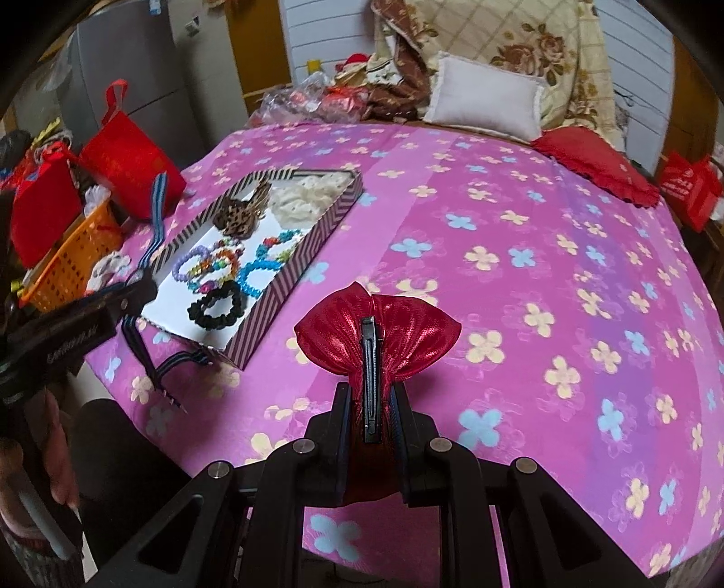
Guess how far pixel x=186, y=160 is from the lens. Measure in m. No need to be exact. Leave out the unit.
1.11

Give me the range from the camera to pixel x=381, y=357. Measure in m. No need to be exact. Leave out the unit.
0.12

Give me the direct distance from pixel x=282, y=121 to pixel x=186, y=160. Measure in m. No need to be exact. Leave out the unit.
0.79

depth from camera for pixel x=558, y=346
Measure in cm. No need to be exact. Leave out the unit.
22

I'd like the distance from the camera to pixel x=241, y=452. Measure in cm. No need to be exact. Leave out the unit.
19

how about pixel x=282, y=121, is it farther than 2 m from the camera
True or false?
false

